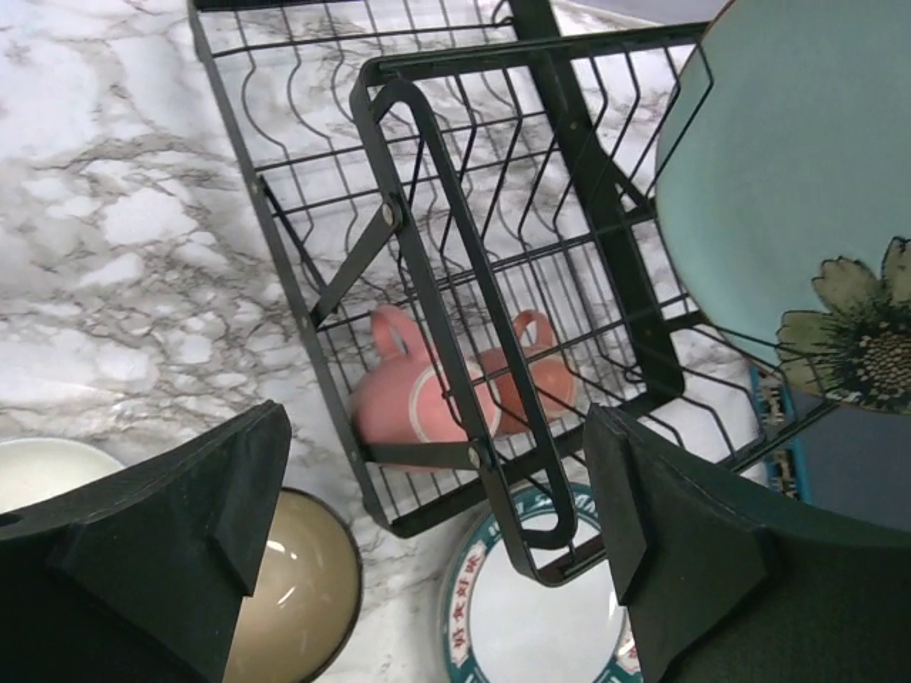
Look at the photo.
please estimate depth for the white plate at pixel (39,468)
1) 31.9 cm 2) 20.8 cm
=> 1)
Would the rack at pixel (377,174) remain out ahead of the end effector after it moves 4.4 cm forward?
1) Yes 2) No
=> 1)
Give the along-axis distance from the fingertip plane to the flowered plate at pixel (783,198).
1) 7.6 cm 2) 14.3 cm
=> 2)
